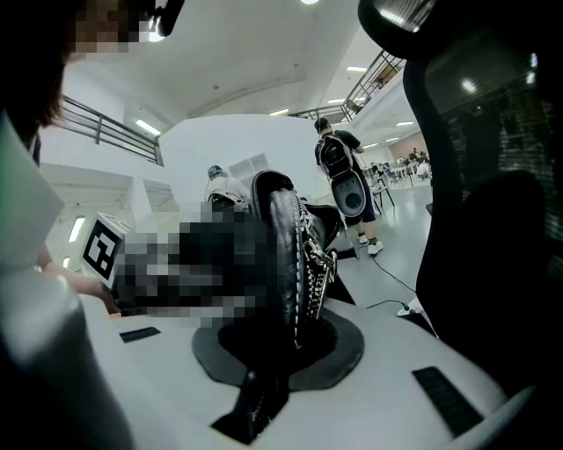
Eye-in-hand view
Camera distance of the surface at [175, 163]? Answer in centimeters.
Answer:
roughly 220.4 centimeters
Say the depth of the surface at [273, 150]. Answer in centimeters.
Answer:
roughly 224.6 centimeters
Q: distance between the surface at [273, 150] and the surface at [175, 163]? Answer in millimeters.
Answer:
roughly 2080 millimeters
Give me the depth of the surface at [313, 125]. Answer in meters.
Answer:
roughly 2.315 meters
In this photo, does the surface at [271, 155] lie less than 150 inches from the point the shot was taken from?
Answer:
yes
